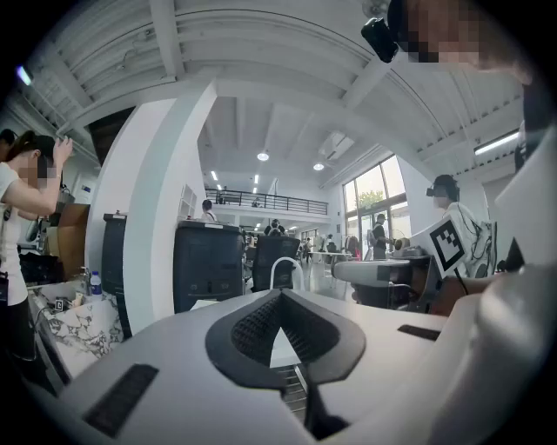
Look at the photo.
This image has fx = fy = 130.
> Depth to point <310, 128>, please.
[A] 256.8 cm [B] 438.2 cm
[B] 438.2 cm
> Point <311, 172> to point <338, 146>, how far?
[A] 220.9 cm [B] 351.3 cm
[A] 220.9 cm
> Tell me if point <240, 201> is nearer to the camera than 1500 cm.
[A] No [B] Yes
[B] Yes
